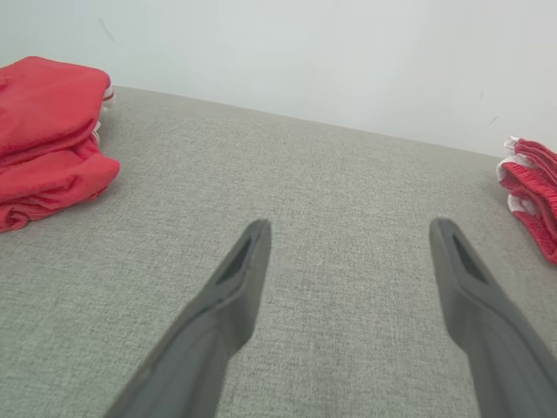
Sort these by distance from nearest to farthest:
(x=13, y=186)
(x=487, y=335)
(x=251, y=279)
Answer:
1. (x=487, y=335)
2. (x=251, y=279)
3. (x=13, y=186)

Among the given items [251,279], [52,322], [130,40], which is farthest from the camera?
[130,40]

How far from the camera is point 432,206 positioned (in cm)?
30.1

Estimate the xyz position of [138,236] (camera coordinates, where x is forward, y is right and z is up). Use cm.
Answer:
(25.3, -8.3, -1.7)

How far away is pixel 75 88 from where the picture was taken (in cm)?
32.0

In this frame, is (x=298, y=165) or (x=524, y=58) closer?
(x=298, y=165)

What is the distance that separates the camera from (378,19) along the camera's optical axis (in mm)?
525

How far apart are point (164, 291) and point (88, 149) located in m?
0.143

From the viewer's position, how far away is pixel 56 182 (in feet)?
0.813

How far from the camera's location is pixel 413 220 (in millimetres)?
283

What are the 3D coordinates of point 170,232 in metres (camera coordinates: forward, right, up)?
(0.258, -0.066, -0.015)

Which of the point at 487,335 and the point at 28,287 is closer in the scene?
the point at 487,335

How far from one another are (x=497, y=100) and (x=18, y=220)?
1.943 feet

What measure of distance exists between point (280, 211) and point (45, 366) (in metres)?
0.156

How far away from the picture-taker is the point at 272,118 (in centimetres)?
44.2

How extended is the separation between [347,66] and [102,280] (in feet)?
1.510

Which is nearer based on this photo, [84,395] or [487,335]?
[487,335]

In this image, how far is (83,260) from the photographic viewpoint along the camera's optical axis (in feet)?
0.780

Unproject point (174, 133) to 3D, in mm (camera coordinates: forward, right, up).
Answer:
(373, -92, 67)

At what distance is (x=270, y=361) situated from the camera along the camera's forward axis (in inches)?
7.52

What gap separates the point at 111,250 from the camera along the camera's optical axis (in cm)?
24.4

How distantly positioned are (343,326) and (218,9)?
1.628ft

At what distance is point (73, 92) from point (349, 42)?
371 millimetres
